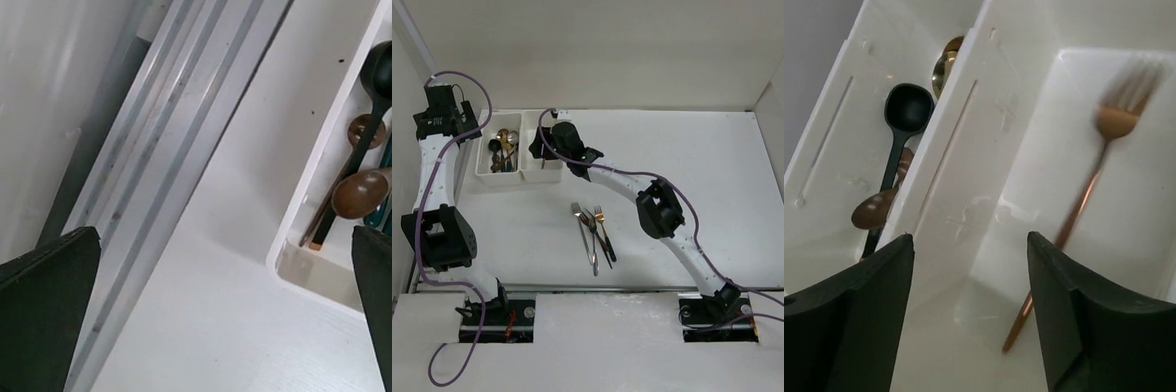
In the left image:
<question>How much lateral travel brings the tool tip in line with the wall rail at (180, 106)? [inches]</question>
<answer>About 1.9 inches to the left, I think.</answer>
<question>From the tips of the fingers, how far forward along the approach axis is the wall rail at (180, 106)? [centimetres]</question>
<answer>22.8 centimetres along the approach axis.</answer>
